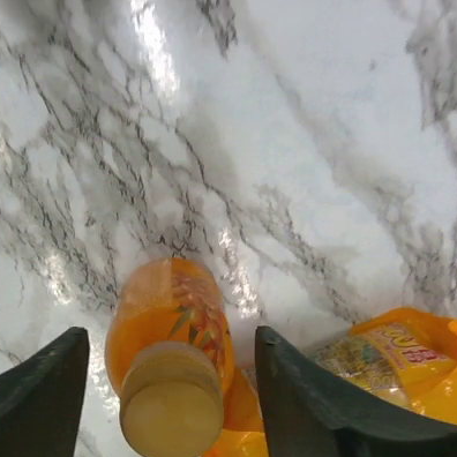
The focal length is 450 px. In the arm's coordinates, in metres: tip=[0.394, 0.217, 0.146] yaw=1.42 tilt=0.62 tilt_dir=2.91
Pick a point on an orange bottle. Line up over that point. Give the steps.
Orange bottle: at (179, 359)
Spot straight below the gripper: (167, 291)
Gap right in the picture ≈ 0.003 m
Gap up in the picture ≈ -0.008 m
Picture right, in the arm's axes = (cos(yaw), sin(yaw)) = (cos(1.42), sin(1.42)) = (0.150, 0.989)
Picture up, in the arm's axes = (-sin(yaw), cos(yaw)) = (-0.989, 0.150)
Move = gap right × picture right + gap up × picture up = 0.003 × (0.150, 0.989) + (-0.008) × (-0.989, 0.150) = (0.008, 0.002) m
New position = tip + move = (0.394, 0.217) + (0.008, 0.002) = (0.402, 0.219) m
Length of the move = √(0.008² + 0.002²) = 0.008 m
Lined up already (within 0.02 m)? 0.008 < 0.02, so yes
